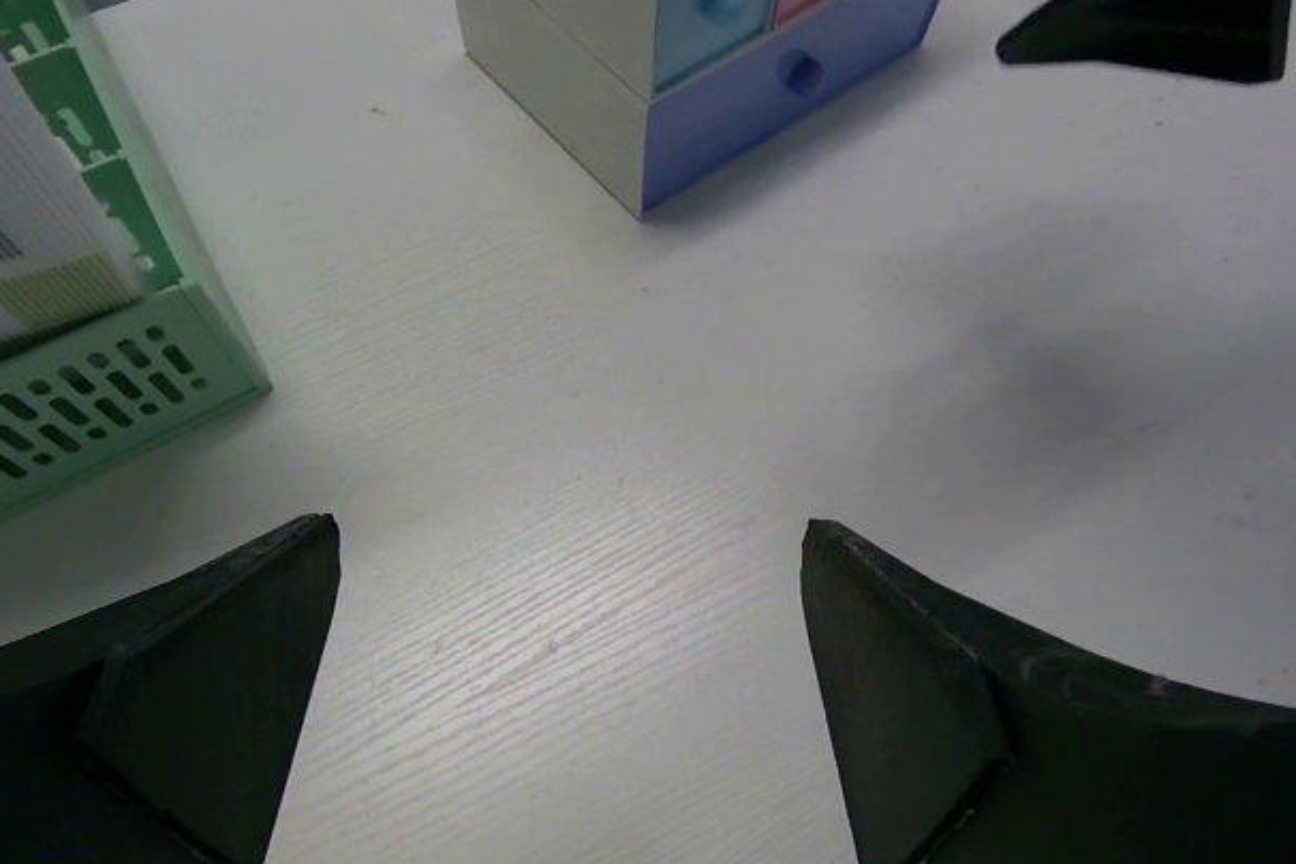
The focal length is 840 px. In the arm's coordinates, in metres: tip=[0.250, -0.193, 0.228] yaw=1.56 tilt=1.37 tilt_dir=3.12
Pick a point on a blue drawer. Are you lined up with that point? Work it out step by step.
Blue drawer: pixel (708, 120)
Going straight down, the gripper lands at: (569, 734)
Offset right in the picture ≈ 0.066 m
Offset up in the picture ≈ 0.293 m
Picture right, in the arm's axes = (cos(yaw), sin(yaw)) = (cos(1.56), sin(1.56)) = (0.011, 1.000)
Picture up, in the arm's axes = (-sin(yaw), cos(yaw)) = (-1.000, 0.011)
Move = offset right × picture right + offset up × picture up = 0.066 × (0.011, 1.000) + 0.293 × (-1.000, 0.011) = (-0.292, 0.069) m
Target = tip + move = (0.250, -0.193) + (-0.292, 0.069) = (-0.042, -0.124) m
Distance to move = √((-0.292)² + 0.069²) = 0.300 m
Lined up (within 0.02 m)? 0.300 ≥ 0.02, so no
